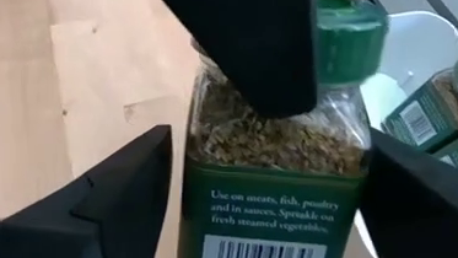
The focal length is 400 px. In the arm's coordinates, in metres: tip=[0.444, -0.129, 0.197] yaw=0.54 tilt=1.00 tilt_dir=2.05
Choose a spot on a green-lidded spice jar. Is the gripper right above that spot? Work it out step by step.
Green-lidded spice jar: pixel (274, 170)
Going straight down, the gripper lands at: (258, 139)
Error right in the image ≈ 0.000 m
Error up in the image ≈ -0.015 m
Image right, in the arm's axes = (cos(yaw), sin(yaw)) = (cos(0.54), sin(0.54)) = (0.858, 0.514)
Image up, in the arm's axes = (-sin(yaw), cos(yaw)) = (-0.514, 0.858)
Move = error right · image right + error up · image up = 0.000 · (0.858, 0.514) + (-0.015) · (-0.514, 0.858) = (0.008, -0.013) m
Target = tip + move = (0.444, -0.129) + (0.008, -0.013) = (0.452, -0.142) m
Length of the move = √(0.008² + (-0.013)²) = 0.015 m
Lined up (within 0.02 m)? 0.015 < 0.02, so yes
